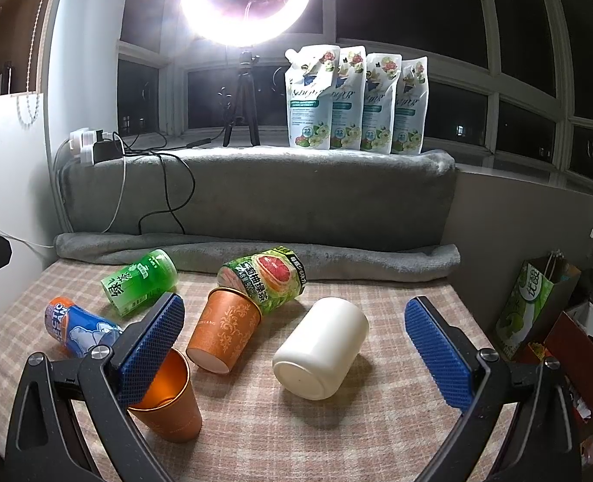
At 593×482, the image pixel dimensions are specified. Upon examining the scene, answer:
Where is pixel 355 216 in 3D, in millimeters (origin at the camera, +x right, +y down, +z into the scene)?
(100, -41, 444)

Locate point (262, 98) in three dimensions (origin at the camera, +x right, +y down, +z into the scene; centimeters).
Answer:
(-15.6, -64.6, 108.2)

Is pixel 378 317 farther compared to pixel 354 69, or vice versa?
pixel 354 69

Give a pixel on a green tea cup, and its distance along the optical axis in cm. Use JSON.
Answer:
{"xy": [140, 281], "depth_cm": 33.8}

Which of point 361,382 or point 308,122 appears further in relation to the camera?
point 308,122

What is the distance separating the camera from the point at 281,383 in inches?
9.64

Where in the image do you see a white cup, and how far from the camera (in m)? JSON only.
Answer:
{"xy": [322, 350], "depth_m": 0.226}

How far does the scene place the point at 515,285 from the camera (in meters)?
0.50

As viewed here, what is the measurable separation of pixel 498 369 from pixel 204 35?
617 millimetres

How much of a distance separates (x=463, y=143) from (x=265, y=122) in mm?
1000

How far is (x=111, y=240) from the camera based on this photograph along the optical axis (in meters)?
0.44

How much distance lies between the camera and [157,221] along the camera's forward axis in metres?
0.46

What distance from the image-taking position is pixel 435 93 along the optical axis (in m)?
1.01

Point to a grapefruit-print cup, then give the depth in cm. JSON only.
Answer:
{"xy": [266, 281], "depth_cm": 32.2}

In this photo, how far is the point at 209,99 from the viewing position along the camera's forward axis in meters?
1.08

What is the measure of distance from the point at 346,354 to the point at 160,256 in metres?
0.30

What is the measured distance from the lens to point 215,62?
0.95 metres

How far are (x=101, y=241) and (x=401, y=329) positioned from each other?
55.5 centimetres

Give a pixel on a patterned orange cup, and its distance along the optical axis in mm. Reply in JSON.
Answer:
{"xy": [227, 328], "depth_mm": 265}

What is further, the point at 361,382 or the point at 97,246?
the point at 97,246

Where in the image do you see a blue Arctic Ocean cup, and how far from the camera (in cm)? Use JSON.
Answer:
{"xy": [75, 328], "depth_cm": 21.4}

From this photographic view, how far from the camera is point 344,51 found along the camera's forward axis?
433 millimetres

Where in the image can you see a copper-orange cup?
(170,402)
